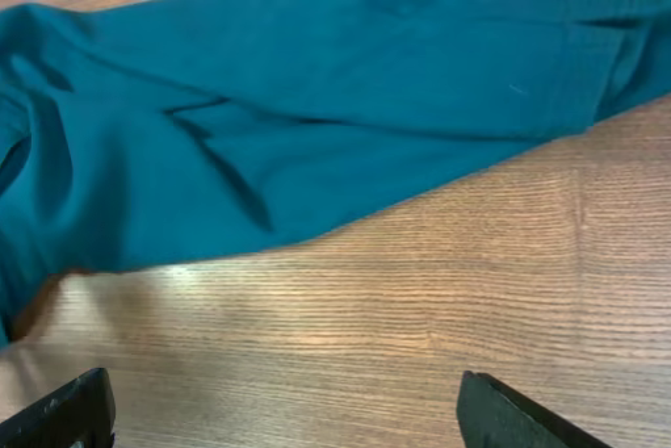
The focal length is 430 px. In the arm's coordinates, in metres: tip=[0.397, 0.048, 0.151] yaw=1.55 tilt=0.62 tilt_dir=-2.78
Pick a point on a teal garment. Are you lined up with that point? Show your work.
Teal garment: pixel (143, 135)
Spot straight below the gripper: (367, 333)
Gap right in the image ≈ -0.144 m
Gap up in the image ≈ 0.125 m
Image right, in the arm's axes = (cos(yaw), sin(yaw)) = (cos(1.55), sin(1.55)) = (0.021, 1.000)
Image up, in the arm's axes = (-sin(yaw), cos(yaw)) = (-1.000, 0.021)
Move = gap right × image right + gap up × image up = -0.144 × (0.021, 1.000) + 0.125 × (-1.000, 0.021) = (-0.128, -0.141) m
New position = tip + move = (0.397, 0.048) + (-0.128, -0.141) = (0.269, -0.093) m
Distance to move = √((-0.128)² + (-0.141)²) = 0.190 m
Lined up (within 0.02 m)? 0.190 ≥ 0.02, so no
